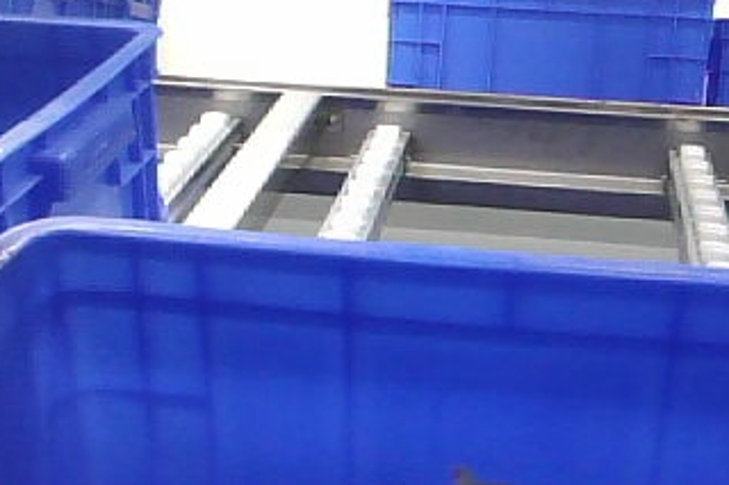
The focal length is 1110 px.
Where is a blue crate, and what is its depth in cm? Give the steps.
Location: (515, 39)
Endpoints: (391, 33), (707, 49)
Size in pixels = √((707 - 391)² + (49 - 33)²) = 316 px
Actual size ≈ 35.9 cm
Distance = focal length · actual size / size in pixels = 1110 · 35.9 / 316 = 126.1 cm
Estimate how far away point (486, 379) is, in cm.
46.6
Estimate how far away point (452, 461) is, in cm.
48.7
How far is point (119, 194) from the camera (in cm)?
70.8
